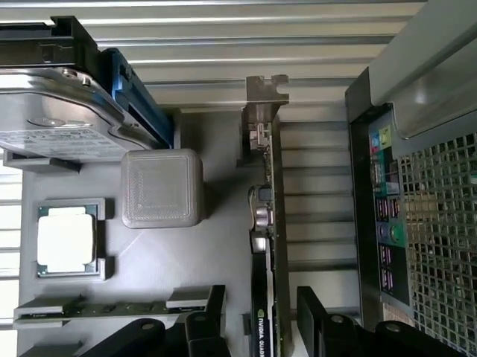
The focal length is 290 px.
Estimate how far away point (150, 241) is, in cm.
23.9
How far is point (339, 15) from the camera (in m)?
0.268
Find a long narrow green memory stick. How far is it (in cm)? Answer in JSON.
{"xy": [98, 308], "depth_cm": 22.4}
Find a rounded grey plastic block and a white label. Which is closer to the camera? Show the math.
Rounded grey plastic block: pixel (162, 188), depth ≈ 10.4 cm
White label: pixel (62, 141), depth ≈ 17.1 cm
Depths: 10.4 < 17.1
Answer: rounded grey plastic block
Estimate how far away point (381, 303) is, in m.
0.223
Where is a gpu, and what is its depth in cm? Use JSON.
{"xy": [273, 224], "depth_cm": 16.5}
